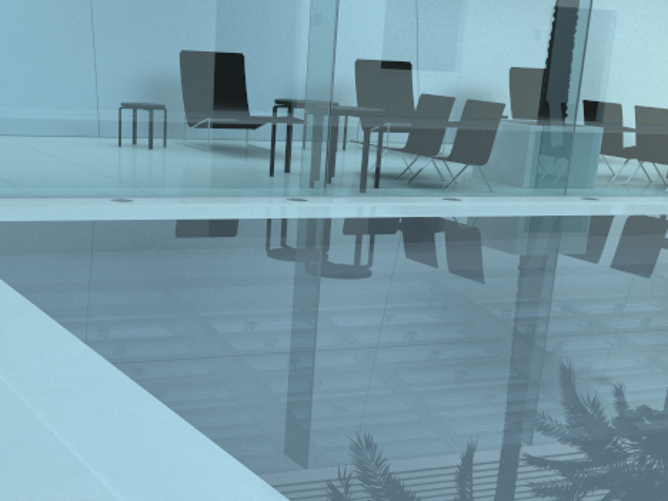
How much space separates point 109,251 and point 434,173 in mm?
4824

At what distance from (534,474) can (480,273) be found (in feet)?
14.2

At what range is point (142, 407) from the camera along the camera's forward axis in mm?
5057

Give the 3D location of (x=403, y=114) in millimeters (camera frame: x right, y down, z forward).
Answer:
(649, -1247, 12483)

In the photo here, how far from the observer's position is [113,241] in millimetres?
9159

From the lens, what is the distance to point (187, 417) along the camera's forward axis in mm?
4984

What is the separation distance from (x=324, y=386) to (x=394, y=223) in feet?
18.2

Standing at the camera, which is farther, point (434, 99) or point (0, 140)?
point (434, 99)

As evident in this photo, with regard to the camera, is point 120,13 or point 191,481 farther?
point 120,13

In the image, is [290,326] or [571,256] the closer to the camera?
[290,326]

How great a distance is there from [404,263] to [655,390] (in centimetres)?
332

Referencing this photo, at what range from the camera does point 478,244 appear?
1014 cm

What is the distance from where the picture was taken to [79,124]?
11.0 meters

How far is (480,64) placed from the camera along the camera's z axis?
12800 mm

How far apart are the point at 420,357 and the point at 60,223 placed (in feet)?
14.7

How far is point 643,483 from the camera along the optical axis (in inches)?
179

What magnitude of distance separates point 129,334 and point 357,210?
5492mm

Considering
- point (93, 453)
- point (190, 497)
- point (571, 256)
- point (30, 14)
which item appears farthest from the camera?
point (30, 14)

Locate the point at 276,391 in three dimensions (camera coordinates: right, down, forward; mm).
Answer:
(-252, 609, 5456)

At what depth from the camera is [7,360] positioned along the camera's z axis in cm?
559

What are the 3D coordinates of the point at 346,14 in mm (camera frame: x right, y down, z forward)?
(95, -2069, 12026)

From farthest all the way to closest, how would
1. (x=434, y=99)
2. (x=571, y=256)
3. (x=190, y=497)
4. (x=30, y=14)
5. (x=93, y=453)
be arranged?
(x=434, y=99)
(x=30, y=14)
(x=571, y=256)
(x=93, y=453)
(x=190, y=497)

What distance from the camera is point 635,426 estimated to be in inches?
209
